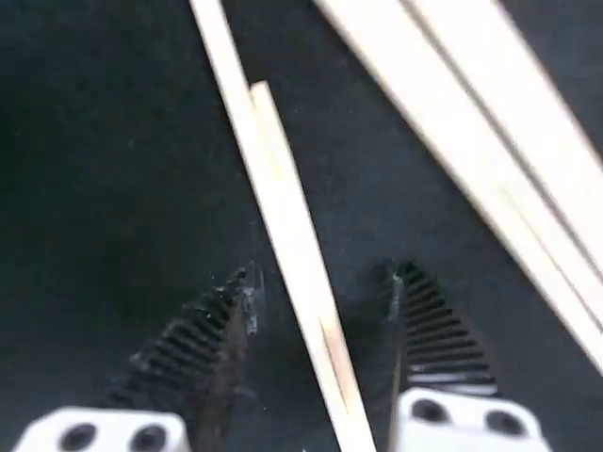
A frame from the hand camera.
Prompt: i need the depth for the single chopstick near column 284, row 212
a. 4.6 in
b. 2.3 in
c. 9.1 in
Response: a

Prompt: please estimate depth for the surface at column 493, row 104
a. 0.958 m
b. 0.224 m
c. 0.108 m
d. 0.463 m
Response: c

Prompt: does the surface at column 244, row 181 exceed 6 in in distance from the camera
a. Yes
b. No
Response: b

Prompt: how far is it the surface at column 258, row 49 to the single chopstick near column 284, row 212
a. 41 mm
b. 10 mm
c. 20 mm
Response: a

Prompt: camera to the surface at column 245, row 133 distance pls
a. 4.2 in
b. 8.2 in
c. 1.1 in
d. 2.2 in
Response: a

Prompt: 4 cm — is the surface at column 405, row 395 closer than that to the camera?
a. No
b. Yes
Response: a

